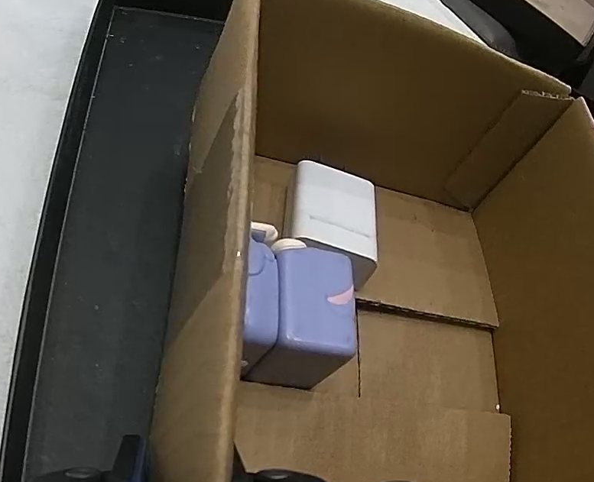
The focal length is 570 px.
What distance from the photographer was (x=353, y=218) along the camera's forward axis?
230mm

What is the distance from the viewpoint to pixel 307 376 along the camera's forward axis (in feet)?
0.63

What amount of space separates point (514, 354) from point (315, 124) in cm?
13.3

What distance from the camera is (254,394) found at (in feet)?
0.63

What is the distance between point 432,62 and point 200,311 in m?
0.15

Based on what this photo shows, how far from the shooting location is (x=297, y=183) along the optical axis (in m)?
0.23

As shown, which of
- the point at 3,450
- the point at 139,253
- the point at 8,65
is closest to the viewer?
the point at 3,450

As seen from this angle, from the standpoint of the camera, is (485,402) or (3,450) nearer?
(3,450)

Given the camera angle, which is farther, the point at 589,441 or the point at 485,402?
the point at 485,402

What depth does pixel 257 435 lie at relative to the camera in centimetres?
18.5

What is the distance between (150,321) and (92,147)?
0.294 feet

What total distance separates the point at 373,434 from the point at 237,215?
115 mm

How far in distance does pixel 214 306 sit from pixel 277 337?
5.5cm

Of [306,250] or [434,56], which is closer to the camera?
[306,250]

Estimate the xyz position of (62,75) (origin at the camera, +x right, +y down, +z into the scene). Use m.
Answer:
(-0.116, -0.088, 0.266)

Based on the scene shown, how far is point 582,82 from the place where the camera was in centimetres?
57.2

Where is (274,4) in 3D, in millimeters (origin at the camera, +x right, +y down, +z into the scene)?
(-5, -88, 200)

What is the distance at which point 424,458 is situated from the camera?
0.663ft

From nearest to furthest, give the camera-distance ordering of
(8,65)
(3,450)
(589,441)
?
1. (3,450)
2. (589,441)
3. (8,65)

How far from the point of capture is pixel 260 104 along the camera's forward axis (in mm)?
237

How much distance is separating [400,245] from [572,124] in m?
0.10

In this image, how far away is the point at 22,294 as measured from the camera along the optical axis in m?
0.20

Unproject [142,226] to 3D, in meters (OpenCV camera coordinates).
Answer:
(-0.063, -0.006, 0.227)
